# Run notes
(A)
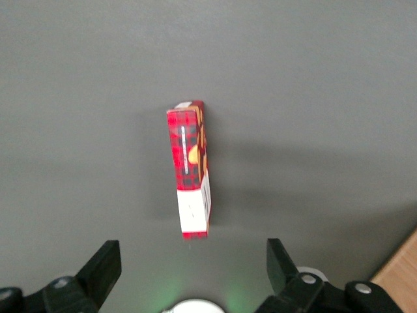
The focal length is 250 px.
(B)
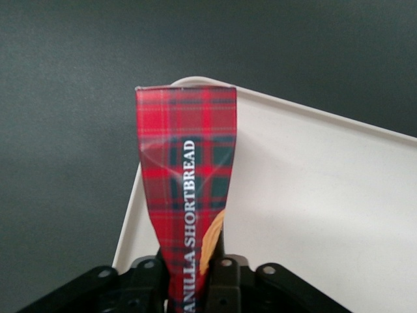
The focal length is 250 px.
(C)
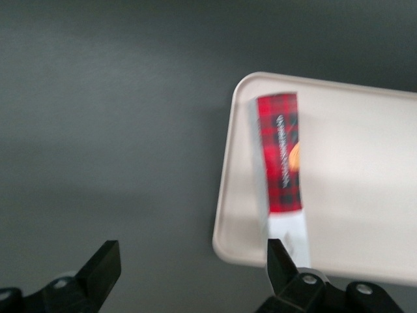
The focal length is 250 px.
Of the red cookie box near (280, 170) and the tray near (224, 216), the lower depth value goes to the red cookie box.
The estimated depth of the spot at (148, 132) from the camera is thirty-five centimetres.
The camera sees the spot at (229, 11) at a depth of thirty-three centimetres.
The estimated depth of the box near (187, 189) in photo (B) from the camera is eleven centimetres.
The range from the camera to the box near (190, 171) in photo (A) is thirty-eight centimetres.
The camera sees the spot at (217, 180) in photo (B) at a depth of eleven centimetres.
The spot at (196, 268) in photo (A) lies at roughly fifty-seven centimetres from the camera.
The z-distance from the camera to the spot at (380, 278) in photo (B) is twenty-two centimetres.
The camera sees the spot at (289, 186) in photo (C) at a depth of thirty-one centimetres.
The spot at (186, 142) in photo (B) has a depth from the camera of eleven centimetres.
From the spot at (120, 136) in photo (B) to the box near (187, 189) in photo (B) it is twelve centimetres.
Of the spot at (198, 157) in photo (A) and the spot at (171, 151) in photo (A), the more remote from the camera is the spot at (171, 151) in photo (A).
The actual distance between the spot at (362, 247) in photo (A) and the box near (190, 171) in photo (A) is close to forty-two centimetres.
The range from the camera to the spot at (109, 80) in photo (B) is twenty-one centimetres.
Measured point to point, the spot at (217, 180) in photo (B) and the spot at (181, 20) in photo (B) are seventeen centimetres apart.
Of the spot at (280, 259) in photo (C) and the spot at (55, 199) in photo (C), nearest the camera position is the spot at (280, 259) in photo (C).
